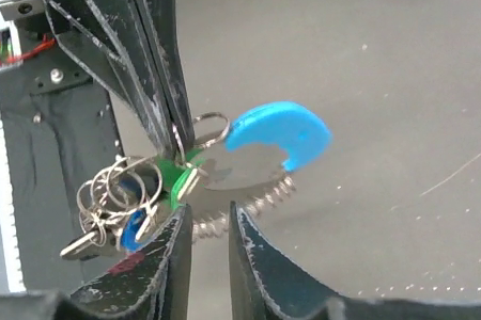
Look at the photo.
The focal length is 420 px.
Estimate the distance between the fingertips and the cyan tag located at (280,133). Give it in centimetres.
6.0 centimetres away.

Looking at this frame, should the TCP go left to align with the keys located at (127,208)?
yep

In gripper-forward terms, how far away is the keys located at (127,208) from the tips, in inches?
The keys located at (127,208) is 0.7 inches ahead.

